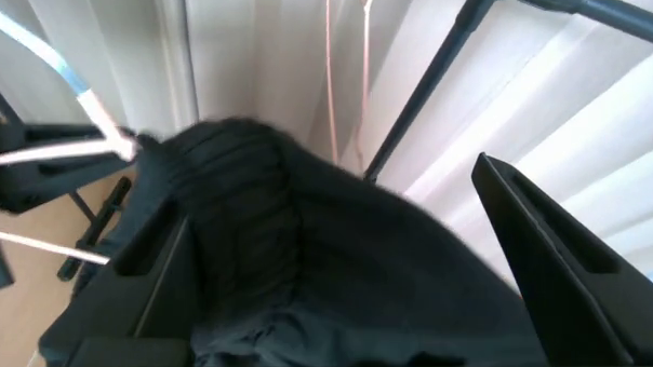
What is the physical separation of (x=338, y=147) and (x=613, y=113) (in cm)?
58.6

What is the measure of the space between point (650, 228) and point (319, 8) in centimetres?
98.0

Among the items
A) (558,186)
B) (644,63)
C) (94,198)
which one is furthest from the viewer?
(94,198)

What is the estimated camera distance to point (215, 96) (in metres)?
0.881

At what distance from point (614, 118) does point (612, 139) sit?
0.061 metres

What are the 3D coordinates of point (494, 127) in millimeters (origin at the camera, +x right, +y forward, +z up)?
(372, 773, 123)

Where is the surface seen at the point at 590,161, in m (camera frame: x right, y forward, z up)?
(0.580, 0.762, 0.049)

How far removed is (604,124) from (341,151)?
57.1 centimetres

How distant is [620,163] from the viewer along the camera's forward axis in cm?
74.1

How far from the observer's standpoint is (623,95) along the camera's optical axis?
0.615 meters

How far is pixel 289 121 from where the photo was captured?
92.7 cm

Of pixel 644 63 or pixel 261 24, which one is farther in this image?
pixel 261 24

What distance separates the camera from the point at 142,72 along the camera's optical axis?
0.896m

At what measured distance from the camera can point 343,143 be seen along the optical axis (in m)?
0.912

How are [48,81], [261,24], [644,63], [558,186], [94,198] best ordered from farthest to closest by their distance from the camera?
[94,198] > [48,81] > [558,186] > [261,24] > [644,63]

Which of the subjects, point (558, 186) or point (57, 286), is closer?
point (558, 186)

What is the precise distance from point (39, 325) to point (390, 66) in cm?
126.5

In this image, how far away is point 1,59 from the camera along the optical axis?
1.034 metres

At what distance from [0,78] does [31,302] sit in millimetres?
724

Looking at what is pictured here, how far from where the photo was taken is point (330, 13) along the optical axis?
2.173ft

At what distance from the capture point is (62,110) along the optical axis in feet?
3.924

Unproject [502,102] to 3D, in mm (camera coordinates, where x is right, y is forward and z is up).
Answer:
(352, 700, 164)
